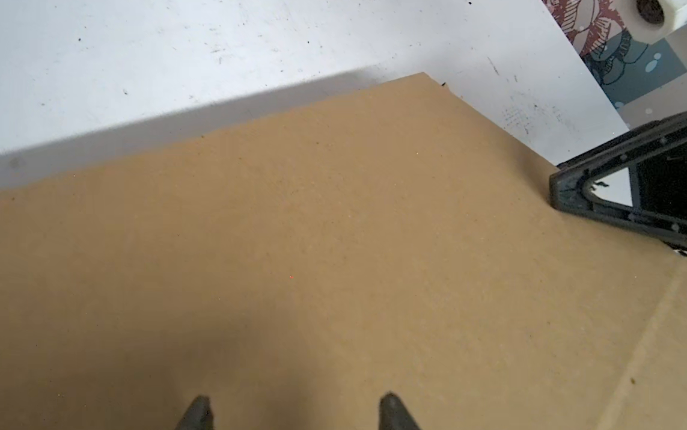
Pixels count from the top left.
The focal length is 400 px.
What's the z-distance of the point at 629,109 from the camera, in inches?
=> 24.8
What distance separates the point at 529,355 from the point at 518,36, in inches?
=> 16.9
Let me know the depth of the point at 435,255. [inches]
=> 6.8
